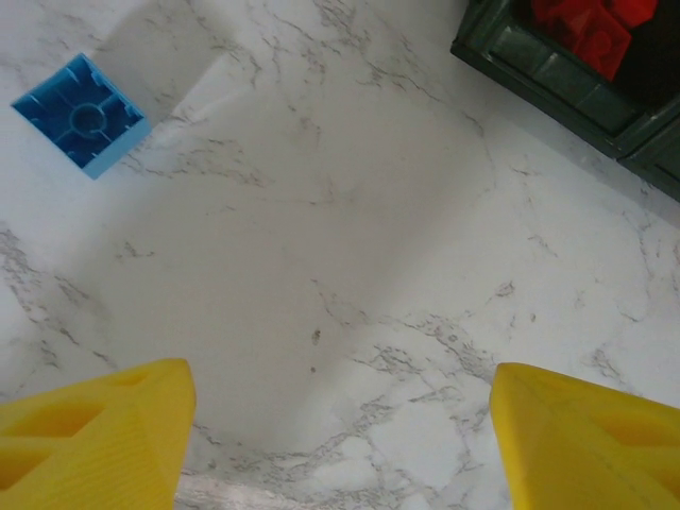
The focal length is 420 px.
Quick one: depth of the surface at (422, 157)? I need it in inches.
About 8.9 inches.

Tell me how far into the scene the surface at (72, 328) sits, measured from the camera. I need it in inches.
About 6.7 inches.

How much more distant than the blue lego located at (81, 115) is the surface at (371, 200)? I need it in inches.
About 2.1 inches.

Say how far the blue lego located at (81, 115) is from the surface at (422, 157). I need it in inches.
About 6.3 inches.

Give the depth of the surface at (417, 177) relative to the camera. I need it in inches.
About 8.8 inches.

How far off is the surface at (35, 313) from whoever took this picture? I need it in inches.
About 6.6 inches.

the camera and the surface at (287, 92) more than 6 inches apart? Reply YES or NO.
YES.

